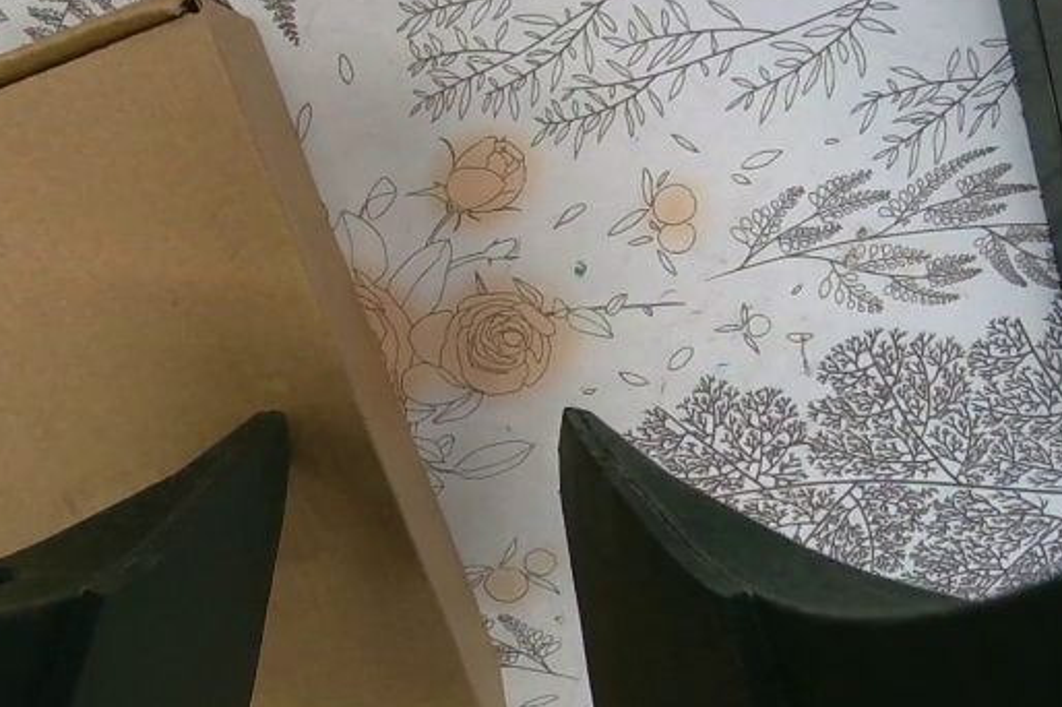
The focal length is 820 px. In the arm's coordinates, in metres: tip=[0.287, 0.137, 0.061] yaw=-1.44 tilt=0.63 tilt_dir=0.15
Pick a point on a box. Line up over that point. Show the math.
Box: at (38, 317)
Where the gripper would land: (429, 354)
Offset right in the picture ≈ -0.069 m
Offset up in the picture ≈ 0.021 m
Picture right, in the arm's axes = (cos(yaw), sin(yaw)) = (cos(-1.44), sin(-1.44)) = (0.130, -0.991)
Picture up, in the arm's axes = (-sin(yaw), cos(yaw)) = (0.991, 0.130)
Move = offset right × picture right + offset up × picture up = -0.069 × (0.130, -0.991) + 0.021 × (0.991, 0.130) = (0.012, 0.071) m
Goal = tip + move = (0.287, 0.137) + (0.012, 0.071) = (0.299, 0.208) m
Distance to move = √(0.012² + 0.071²) = 0.072 m
Lined up already (within 0.02 m)? 0.072 ≥ 0.02, so no
